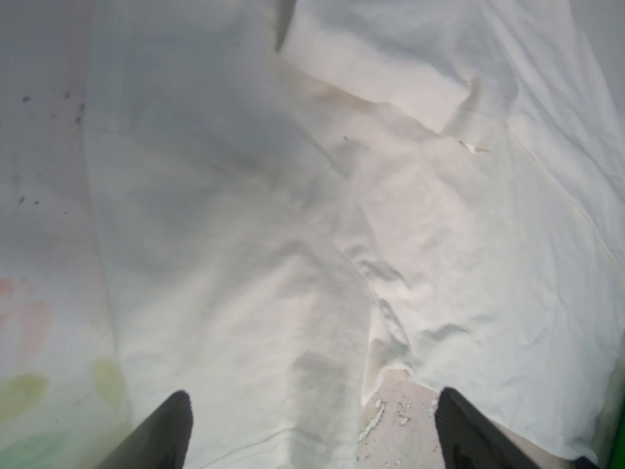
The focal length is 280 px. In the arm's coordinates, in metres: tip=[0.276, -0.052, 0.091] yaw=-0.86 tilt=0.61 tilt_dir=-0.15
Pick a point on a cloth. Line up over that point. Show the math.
Cloth: at (268, 224)
Where the gripper would land: (243, 322)
Offset right in the picture ≈ 0.015 m
Offset up in the picture ≈ 0.051 m
Picture right, in the arm's axes = (cos(yaw), sin(yaw)) = (cos(-0.86), sin(-0.86)) = (0.652, -0.758)
Picture up, in the arm's axes = (-sin(yaw), cos(yaw)) = (0.758, 0.652)
Move = offset right × picture right + offset up × picture up = 0.015 × (0.652, -0.758) + 0.051 × (0.758, 0.652) = (0.048, 0.022) m
New position = tip + move = (0.276, -0.052) + (0.048, 0.022) = (0.324, -0.030) m
Length of the move = √(0.048² + 0.022²) = 0.053 m
Lined up to begin with (within 0.02 m)? 0.053 ≥ 0.02, so no
